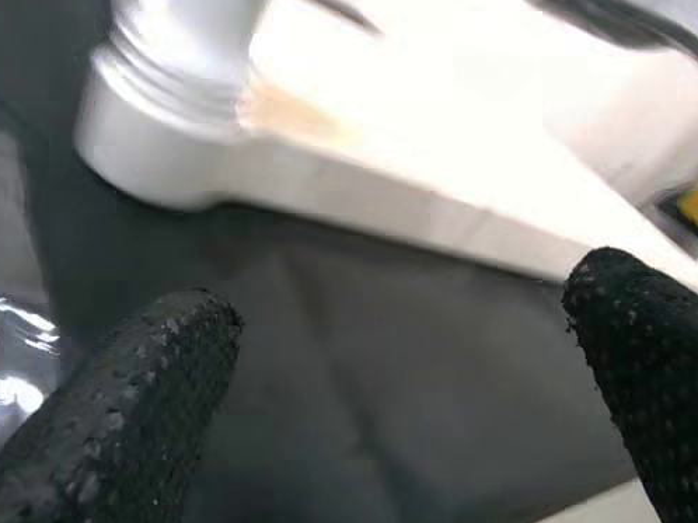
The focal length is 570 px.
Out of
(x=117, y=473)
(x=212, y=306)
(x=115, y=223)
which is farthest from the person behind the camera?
(x=115, y=223)

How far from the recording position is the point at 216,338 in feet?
0.299

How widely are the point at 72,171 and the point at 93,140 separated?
0.51 inches

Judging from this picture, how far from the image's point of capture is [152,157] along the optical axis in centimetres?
18.5

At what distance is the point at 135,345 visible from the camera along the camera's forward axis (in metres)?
0.073

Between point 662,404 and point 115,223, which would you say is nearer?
point 662,404

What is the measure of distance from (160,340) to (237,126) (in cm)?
14.2

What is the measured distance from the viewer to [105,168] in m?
0.192

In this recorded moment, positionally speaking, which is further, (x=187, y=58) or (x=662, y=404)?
(x=187, y=58)

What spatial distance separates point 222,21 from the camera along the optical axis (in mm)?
185

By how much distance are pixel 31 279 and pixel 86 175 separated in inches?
1.95

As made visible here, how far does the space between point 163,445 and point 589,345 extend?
6.6 cm

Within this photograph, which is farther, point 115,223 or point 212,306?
point 115,223

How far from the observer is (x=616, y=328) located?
3.30 inches

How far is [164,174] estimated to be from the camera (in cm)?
19.0

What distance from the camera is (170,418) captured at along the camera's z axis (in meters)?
0.073

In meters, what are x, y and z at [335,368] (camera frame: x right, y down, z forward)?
(-0.004, 0.035, 0.187)

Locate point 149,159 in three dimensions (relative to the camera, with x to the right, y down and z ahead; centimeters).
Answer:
(-6.4, -3.3, 18.5)

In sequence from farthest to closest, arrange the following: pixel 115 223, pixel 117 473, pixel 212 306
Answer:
pixel 115 223, pixel 212 306, pixel 117 473

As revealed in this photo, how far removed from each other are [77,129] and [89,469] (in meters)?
0.160

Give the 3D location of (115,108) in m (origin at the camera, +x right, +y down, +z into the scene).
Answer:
(-0.072, -0.047, 0.179)

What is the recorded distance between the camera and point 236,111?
200 millimetres
